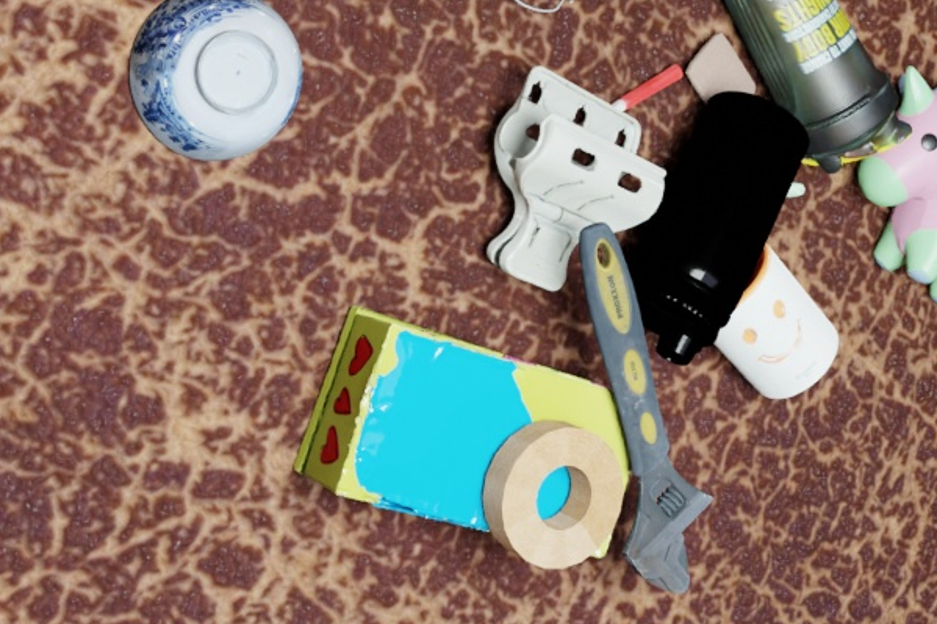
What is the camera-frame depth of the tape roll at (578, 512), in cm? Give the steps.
Edge pixels: (552, 420), (552, 569)
Real size parallel to the image plane ≈ 10.0 cm
Size in pixels = 569 - 420 = 149 px
Focal length ≈ 1440 px
Depth = focal length × real size / size in pixels = 1440 × 10.0 / 149 = 96.6 cm
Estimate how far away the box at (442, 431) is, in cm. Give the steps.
Edge pixels: (319, 391), (626, 490)
Real size parallel to the image plane ≈ 22.3 cm
Size in pixels = √((626 - 319)² + (490 - 391)²) = 323 px
Depth = focal length × real size / size in pixels = 1440 × 22.3 / 323 = 99.4 cm
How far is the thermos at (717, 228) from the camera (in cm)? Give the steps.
Edge pixels: (779, 105), (658, 351)
Real size parallel to the image plane ≈ 20.4 cm
Size in pixels = √((779 - 658)² + (351 - 105)²) = 274 px
Depth = focal length × real size / size in pixels = 1440 × 20.4 / 274 = 107.2 cm
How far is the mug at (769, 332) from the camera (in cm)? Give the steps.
Edge pixels: (745, 289), (820, 380)
Real size parallel to the image plane ≈ 9.2 cm
Size in pixels = √((820 - 745)² + (380 - 289)²) = 118 px
Depth = focal length × real size / size in pixels = 1440 × 9.2 / 118 = 112.3 cm
